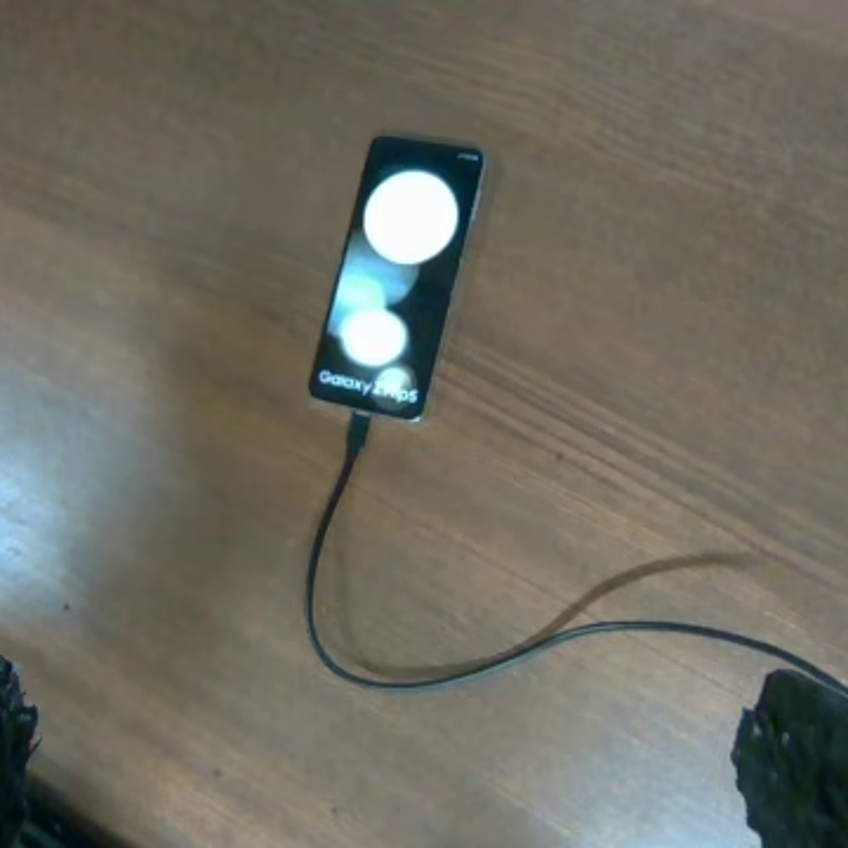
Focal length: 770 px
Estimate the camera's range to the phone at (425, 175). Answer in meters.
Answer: around 0.457 meters
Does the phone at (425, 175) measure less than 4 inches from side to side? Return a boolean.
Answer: true
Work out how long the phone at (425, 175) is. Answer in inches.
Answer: around 6.6 inches
